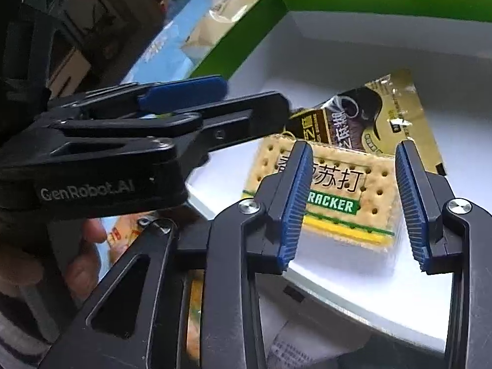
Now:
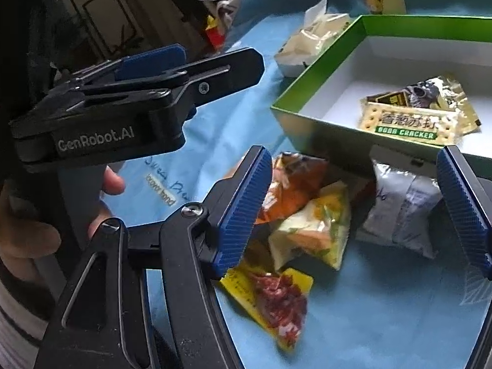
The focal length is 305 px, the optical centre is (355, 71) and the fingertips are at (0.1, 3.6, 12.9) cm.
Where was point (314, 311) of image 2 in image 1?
out of view
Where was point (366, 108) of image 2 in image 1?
[262, 144]
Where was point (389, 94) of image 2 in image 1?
[302, 113]
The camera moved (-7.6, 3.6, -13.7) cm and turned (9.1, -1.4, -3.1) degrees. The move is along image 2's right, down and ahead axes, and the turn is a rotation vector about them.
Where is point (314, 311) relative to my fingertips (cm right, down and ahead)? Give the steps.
Same point in image 1: out of view, so can't triangulate
Estimated depth ≈ 18.7 cm
Right of the camera ≈ -3.3 cm
Down from the camera ≈ 19.3 cm
Offset = (right, down, depth) − fingertips = (-3.3, 19.3, 18.7) − (0.1, 3.6, 12.9) = (-3.4, 15.7, 5.8) cm
Between the fingers? no
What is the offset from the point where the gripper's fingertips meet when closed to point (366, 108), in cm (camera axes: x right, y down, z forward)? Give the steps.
Same point in image 1: (262, 144)
Lens distortion: small
Corrected for the turn = (262, 144) rotated by (-9.1, 1.4, 3.1) degrees = (260, 192)
Parallax in x = 260 − 366 = -106 px
Pixels from centre = 260 − 355 = -95 px
Depth = (focal length × move right − pixels from centre × move ahead) ÷ parallax = (305 × (-7.6) − (-95) × (-13.7)) ÷ (-106) = (-2318 − 1301.5) ÷ (-106) = -3619.5 ÷ (-106) = 34.1 cm
Right of the camera ≈ 1.3 cm
Down from the camera ≈ 4.3 cm
Offset = (right, down, depth) − fingertips = (1.3, 4.3, 34.1) − (0.1, 3.6, 12.9) = (1.2, 0.7, 21.2) cm
Between the fingers? no
